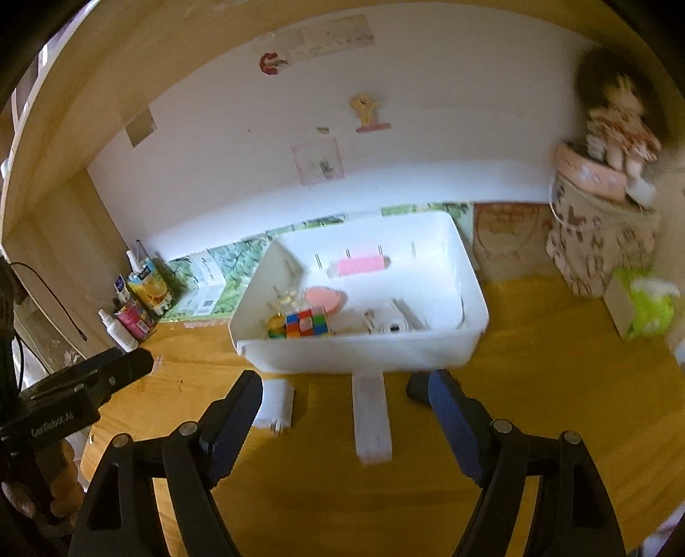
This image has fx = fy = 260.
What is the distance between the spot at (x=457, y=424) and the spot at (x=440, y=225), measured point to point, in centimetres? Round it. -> 38 cm
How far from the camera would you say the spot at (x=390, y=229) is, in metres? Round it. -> 0.43 m
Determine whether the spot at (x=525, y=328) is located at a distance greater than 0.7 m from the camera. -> no
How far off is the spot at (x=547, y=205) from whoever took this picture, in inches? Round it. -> 14 in
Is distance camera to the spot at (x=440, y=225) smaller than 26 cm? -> no
